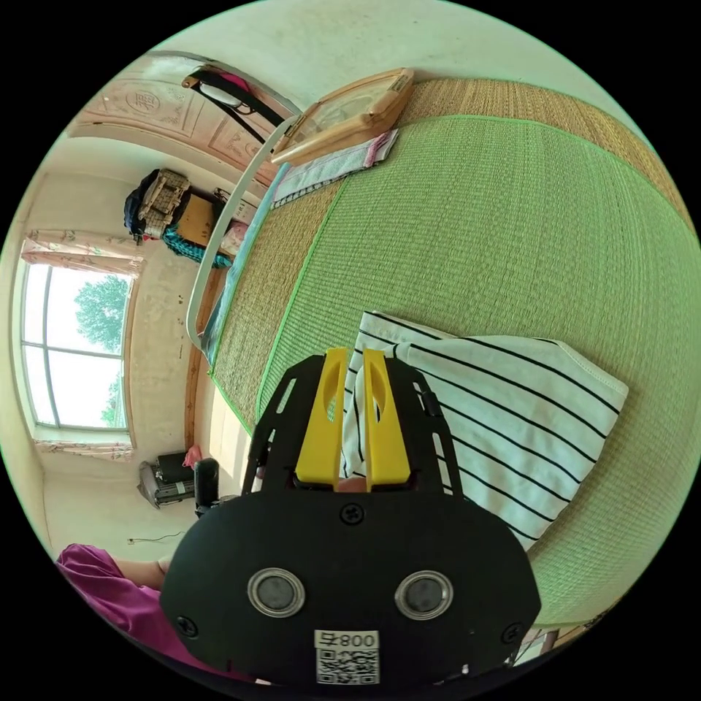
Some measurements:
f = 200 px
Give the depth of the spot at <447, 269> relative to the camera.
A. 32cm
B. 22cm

B. 22cm

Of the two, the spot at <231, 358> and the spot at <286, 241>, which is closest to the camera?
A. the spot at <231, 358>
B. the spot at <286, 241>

B. the spot at <286, 241>

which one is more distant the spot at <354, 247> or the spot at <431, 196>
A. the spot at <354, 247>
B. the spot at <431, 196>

A. the spot at <354, 247>

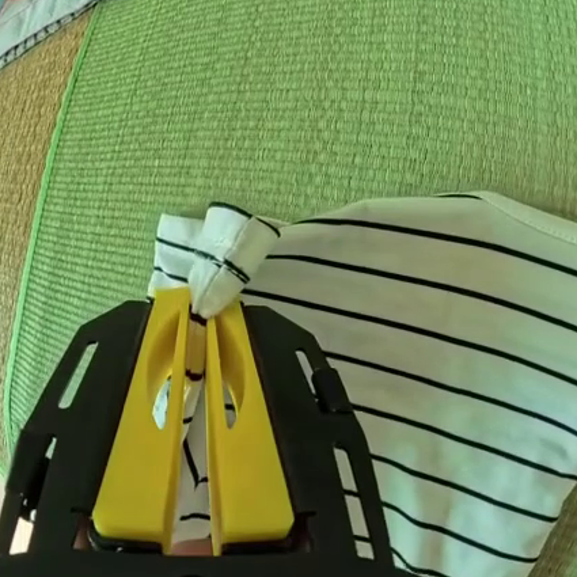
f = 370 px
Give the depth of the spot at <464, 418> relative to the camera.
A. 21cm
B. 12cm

A. 21cm

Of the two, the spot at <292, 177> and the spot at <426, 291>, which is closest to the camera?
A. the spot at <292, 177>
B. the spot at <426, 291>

B. the spot at <426, 291>

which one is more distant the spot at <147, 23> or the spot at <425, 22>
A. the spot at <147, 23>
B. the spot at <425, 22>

A. the spot at <147, 23>

